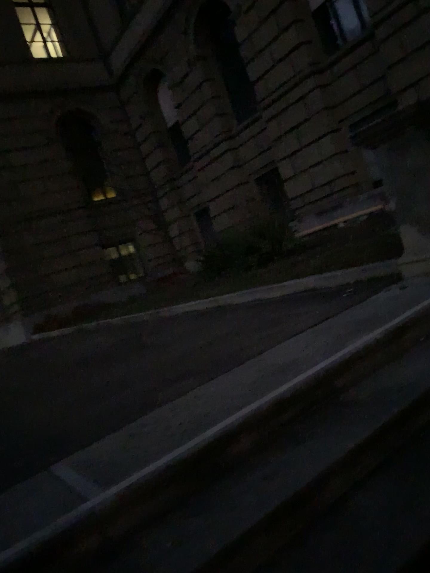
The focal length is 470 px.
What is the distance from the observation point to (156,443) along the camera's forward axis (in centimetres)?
181

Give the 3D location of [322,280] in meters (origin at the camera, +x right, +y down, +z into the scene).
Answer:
(0.98, 0.00, 4.28)

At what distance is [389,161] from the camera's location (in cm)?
315

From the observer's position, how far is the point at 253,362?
249 centimetres

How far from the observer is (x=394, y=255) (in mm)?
3871

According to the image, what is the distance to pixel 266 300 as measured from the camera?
4680 mm

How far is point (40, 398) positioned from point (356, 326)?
2689 mm

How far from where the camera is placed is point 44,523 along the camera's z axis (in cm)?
145

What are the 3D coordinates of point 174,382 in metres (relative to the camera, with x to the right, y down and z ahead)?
(-0.23, 0.59, 2.75)

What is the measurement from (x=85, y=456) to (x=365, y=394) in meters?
1.18

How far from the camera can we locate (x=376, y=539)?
1325 mm

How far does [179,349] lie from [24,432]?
4.51 feet

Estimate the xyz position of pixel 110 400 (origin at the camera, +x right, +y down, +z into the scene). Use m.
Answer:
(-0.64, 0.74, 2.90)

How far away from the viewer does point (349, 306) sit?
3.09 meters

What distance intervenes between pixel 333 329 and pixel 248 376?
615 millimetres

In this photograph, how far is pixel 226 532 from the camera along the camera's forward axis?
4.36 ft
